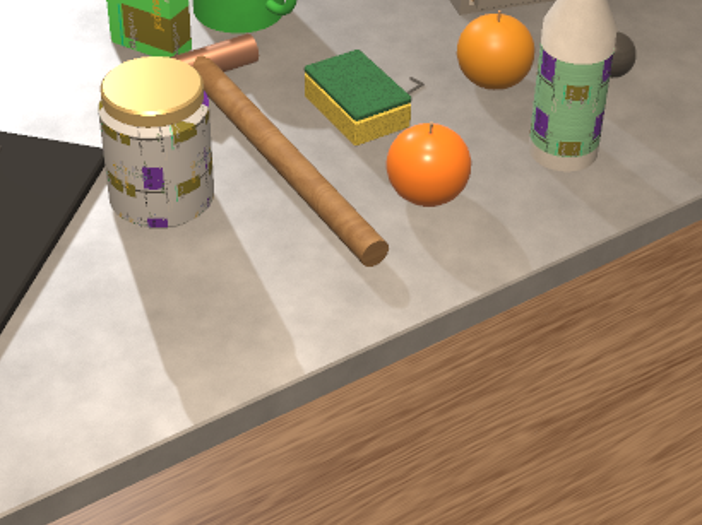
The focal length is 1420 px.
viewer distance to the sponge at <356, 96> (meters)	1.2
the surface at <487, 483> minus the surface at <160, 221> depth (meters)	0.6
the jar at <156, 142> depth value (meters)	1.1
distance the jar at <156, 142> to the sponge at <356, 96> (meters)	0.2
sensor-to-surface at <696, 151> distance (meters)	1.2
